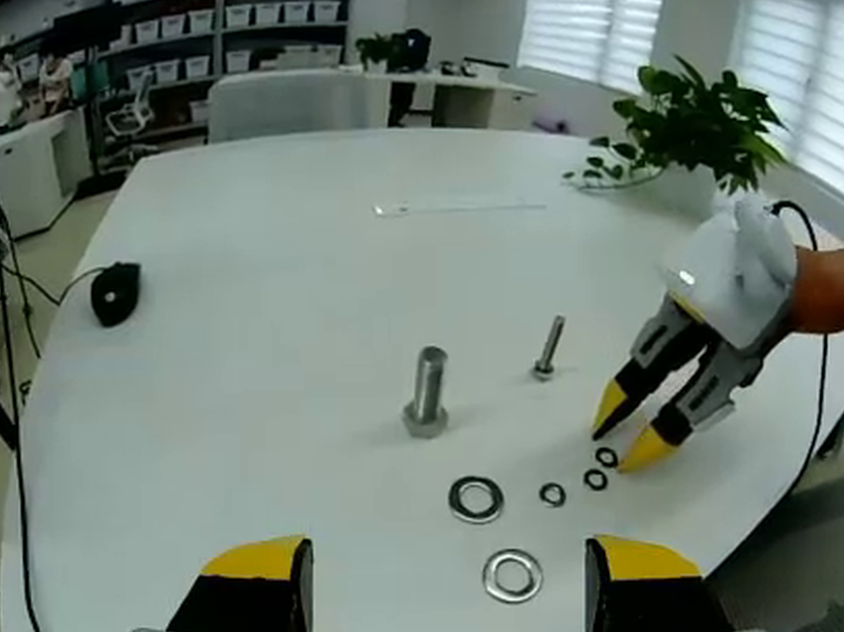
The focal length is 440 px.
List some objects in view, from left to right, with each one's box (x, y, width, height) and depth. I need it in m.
- black computer mouse: [91, 263, 50, 64]; 0.363 m
- white storage bin: [255, 2, 27, 23]; 2.895 m
- large silver bolt: [402, 346, 46, 93]; 0.310 m
- green potted plant: [581, 56, 205, 139]; 0.741 m

